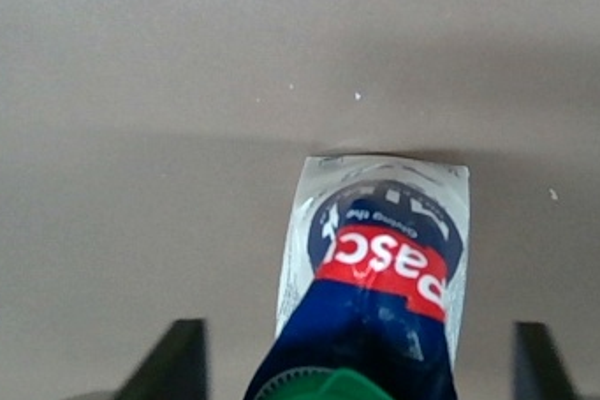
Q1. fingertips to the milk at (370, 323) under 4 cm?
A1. yep

